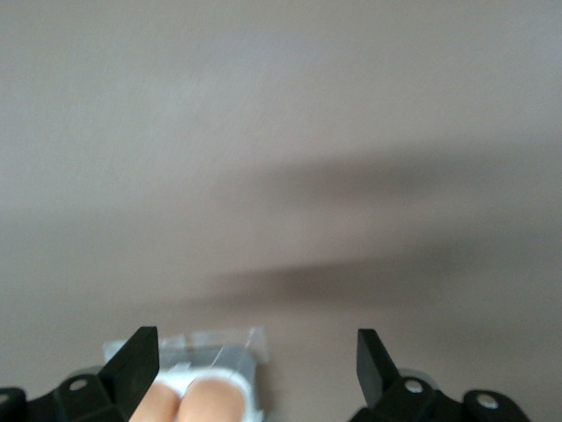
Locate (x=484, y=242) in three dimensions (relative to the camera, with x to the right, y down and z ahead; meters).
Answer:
(0.137, 0.020, 0.229)

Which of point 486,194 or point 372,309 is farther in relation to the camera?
point 372,309

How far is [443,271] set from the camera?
9.28 inches

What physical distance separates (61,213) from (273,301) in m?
0.168

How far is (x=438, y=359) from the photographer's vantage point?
9.86 inches

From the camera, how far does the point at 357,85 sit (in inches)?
8.40

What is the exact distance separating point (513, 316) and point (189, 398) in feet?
0.756

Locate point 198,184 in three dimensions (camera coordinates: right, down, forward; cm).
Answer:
(-5.8, -1.9, 23.5)

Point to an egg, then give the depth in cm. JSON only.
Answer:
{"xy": [212, 400], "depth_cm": 21.6}

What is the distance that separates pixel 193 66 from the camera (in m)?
0.218

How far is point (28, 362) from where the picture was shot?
277 mm

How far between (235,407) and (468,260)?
18.5 cm

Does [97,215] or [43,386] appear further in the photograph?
[43,386]

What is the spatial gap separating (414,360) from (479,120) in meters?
0.176

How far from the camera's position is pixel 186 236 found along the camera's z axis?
0.799ft

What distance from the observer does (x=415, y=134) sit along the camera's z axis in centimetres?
21.7

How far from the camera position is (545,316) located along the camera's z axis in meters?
0.238

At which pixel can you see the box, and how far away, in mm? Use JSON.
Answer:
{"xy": [220, 352], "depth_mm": 254}

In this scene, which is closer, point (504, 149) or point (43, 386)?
point (504, 149)
